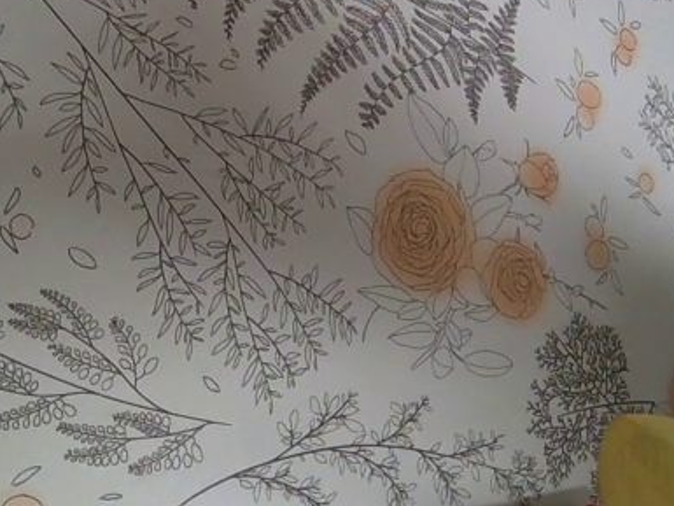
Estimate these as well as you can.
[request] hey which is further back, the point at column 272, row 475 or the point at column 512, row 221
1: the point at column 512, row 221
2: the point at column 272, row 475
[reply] 1
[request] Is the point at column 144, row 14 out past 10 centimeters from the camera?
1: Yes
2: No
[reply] 1
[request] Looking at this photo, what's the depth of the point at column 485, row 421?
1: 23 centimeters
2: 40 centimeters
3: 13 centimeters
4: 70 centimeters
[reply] 1
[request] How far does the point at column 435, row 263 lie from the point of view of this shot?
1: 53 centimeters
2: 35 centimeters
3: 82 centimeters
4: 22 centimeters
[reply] 4
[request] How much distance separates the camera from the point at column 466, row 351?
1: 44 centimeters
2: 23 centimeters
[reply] 2
